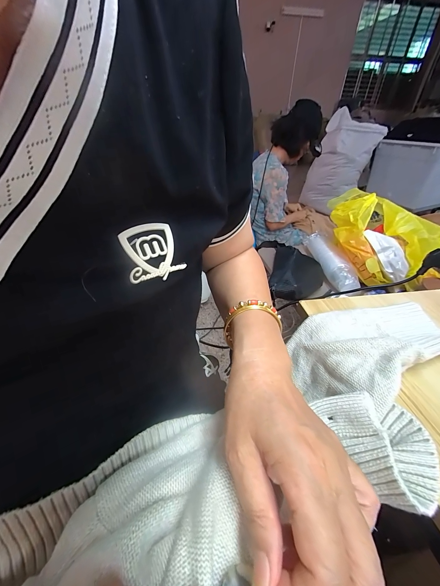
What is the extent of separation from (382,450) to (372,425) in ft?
0.057

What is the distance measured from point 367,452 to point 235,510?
11.1 centimetres

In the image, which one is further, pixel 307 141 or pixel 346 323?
pixel 307 141

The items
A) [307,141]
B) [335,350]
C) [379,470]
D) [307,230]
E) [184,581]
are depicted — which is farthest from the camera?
[307,230]

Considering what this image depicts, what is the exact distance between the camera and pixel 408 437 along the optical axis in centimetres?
18.3

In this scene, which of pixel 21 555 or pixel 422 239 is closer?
pixel 21 555

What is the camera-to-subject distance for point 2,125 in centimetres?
9.0

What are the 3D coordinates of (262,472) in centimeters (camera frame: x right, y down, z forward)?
(2.5, 10.5, 13.8)

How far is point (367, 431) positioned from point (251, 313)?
13.4 cm

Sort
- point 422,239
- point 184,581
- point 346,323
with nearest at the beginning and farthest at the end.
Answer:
point 184,581 → point 346,323 → point 422,239

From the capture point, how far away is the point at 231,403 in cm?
16.5

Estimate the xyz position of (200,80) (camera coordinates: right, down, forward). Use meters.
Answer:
(-0.012, -0.128, 0.143)

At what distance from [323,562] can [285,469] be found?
0.113 feet

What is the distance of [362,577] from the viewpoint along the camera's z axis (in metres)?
0.107

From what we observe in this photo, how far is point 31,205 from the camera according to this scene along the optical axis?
11.0 centimetres

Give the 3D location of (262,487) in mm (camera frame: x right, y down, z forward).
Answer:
(24, 111, 135)

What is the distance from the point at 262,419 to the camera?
0.143 meters

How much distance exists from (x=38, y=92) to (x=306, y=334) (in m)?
0.297

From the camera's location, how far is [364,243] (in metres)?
0.605

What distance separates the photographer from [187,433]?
231 millimetres

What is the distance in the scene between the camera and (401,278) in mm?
573

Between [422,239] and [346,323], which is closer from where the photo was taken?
[346,323]
